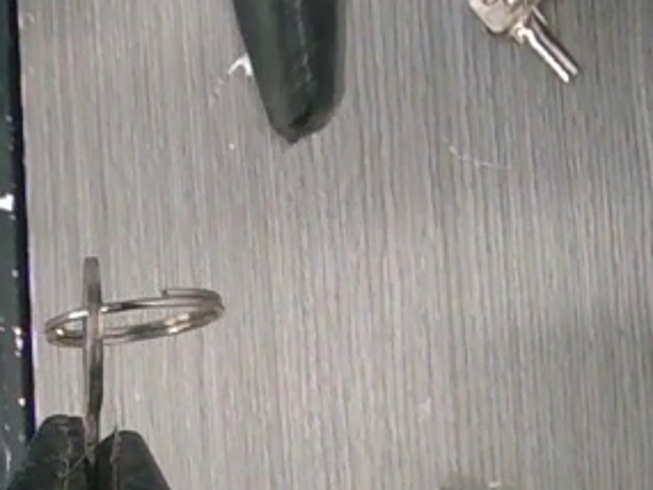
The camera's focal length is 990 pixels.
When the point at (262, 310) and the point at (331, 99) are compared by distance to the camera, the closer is the point at (331, 99).
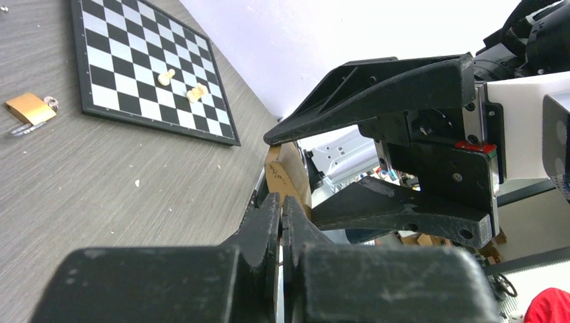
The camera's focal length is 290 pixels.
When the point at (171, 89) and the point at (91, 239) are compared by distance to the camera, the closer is the point at (91, 239).
